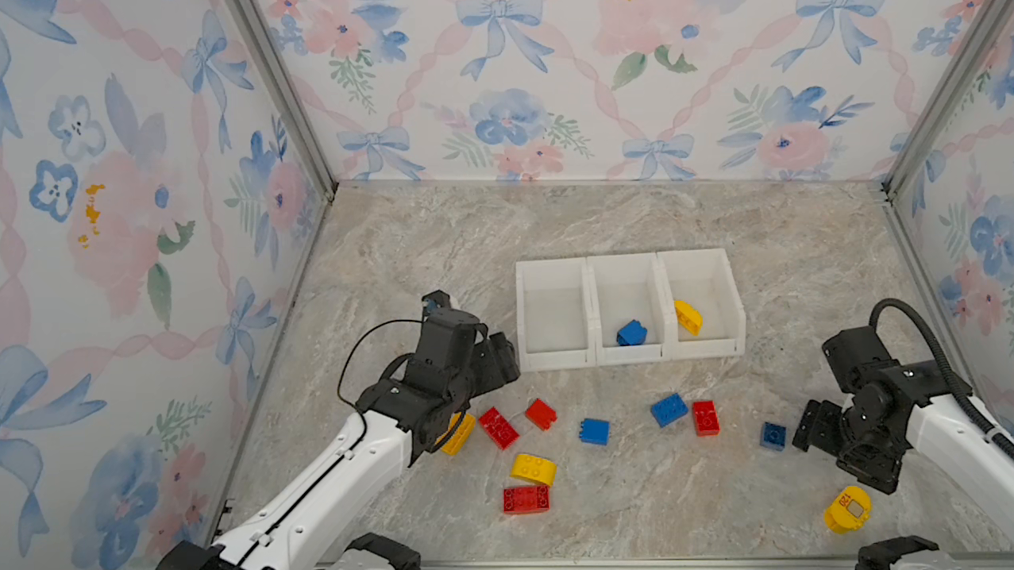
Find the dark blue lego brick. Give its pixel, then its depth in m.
(773, 437), 0.883 m
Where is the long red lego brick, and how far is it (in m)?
(500, 429), 0.886 m
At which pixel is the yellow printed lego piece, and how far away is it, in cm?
(851, 506), 80.6 cm
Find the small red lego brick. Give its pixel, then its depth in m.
(537, 411), 0.921 m
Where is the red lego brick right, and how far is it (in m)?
(704, 412), 0.912 m
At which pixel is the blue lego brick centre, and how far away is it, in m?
(591, 431), 0.908 m
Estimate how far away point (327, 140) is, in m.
1.183
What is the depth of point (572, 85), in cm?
108.7
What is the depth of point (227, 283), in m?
0.924
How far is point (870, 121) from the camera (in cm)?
114.5
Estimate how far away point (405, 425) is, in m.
0.572
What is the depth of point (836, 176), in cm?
126.5
